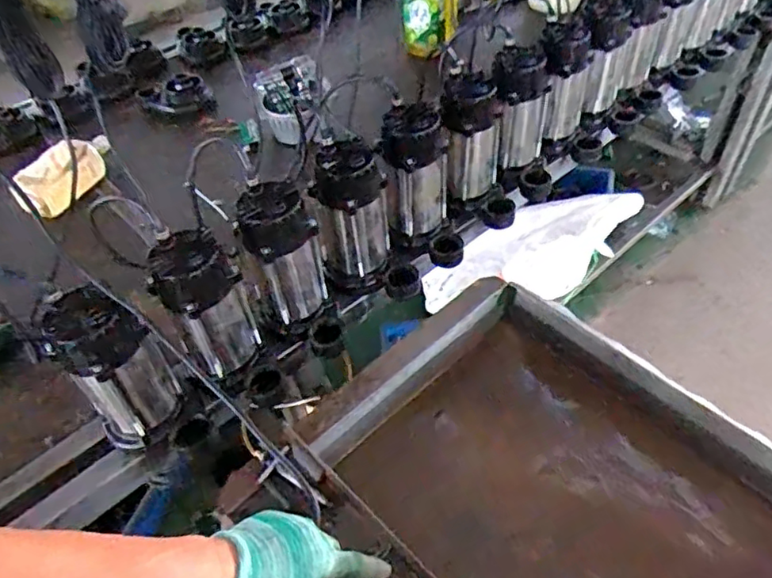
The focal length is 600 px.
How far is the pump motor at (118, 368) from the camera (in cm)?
74.1
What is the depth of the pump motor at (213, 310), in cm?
80.1
